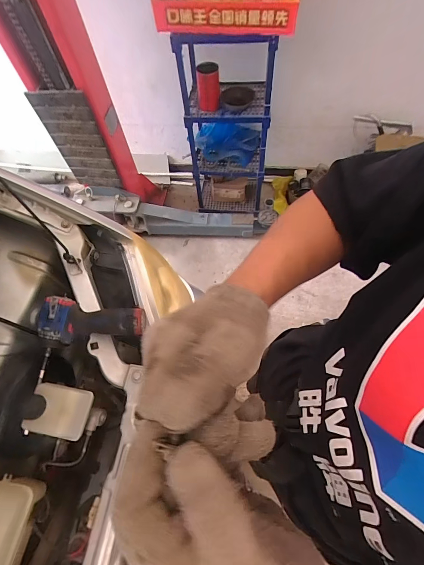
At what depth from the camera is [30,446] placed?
0.62 metres

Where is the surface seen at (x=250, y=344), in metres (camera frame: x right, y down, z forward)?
(0.025, 0.041, 0.196)

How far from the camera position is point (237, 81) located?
5.337 feet

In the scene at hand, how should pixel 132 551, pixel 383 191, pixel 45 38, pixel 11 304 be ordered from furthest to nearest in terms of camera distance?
pixel 45 38, pixel 11 304, pixel 383 191, pixel 132 551

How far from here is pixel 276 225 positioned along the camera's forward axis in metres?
0.33

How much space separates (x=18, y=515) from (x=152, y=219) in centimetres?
150.3

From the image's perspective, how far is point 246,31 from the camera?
110.4cm

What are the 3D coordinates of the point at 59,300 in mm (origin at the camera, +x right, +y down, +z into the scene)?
(-300, 35, 581)

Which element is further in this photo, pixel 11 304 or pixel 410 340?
pixel 11 304

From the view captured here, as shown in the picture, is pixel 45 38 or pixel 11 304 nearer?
pixel 11 304

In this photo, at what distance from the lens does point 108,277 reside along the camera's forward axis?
69.0cm

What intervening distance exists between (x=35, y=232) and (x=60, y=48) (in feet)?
2.76

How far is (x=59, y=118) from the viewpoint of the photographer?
1.31 metres

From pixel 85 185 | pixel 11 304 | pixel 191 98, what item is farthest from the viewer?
pixel 85 185

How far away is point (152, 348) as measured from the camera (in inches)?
7.42

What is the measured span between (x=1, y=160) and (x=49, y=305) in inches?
88.00

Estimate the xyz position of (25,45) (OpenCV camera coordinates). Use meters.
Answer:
(-0.687, -0.870, 1.080)

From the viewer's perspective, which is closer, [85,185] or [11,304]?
[11,304]

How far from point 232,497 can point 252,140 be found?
1.85 meters

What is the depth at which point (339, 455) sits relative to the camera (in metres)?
0.26

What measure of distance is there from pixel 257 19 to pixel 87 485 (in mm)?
1777

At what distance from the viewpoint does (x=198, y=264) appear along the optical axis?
1.76 metres

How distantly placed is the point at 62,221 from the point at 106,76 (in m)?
1.34
